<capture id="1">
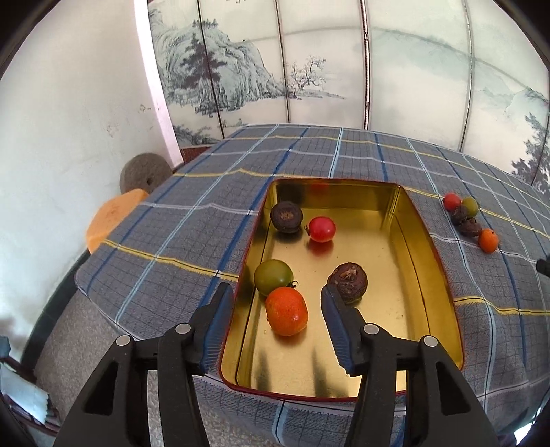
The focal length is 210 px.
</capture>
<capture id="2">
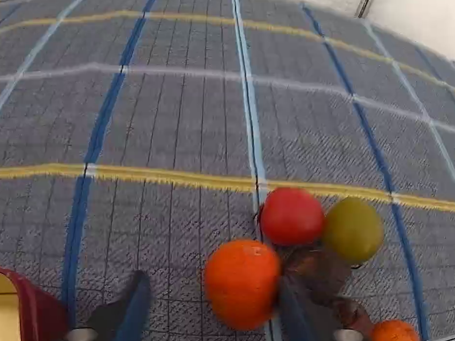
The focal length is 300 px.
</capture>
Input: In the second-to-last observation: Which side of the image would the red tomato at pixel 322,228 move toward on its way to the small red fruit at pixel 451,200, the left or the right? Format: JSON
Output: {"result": "right"}
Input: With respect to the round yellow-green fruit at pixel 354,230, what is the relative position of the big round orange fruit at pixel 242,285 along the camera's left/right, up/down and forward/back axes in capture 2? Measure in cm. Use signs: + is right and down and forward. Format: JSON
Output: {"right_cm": -6.0, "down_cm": 1.9, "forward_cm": -2.4}
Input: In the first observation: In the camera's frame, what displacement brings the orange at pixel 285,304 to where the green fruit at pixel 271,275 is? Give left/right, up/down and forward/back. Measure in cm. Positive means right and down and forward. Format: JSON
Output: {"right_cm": -1.1, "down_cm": -1.7, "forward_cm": 2.8}
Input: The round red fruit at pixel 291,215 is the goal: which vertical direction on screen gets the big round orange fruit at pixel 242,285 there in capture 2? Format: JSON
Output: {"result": "up"}
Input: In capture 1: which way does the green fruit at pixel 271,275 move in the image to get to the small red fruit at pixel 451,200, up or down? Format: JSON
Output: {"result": "up"}
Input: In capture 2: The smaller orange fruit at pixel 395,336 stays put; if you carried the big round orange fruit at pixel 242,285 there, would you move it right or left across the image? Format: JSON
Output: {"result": "right"}
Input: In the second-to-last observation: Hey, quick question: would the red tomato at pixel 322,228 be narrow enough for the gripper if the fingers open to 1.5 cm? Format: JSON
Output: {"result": false}
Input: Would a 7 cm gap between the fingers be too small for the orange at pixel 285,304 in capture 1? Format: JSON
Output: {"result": false}
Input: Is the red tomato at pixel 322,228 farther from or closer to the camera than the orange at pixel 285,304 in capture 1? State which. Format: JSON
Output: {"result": "farther"}
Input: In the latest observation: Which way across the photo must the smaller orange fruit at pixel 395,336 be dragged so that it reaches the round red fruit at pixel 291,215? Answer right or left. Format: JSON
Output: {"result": "left"}
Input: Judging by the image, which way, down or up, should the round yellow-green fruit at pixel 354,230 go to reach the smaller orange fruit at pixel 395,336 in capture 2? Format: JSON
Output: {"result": "down"}
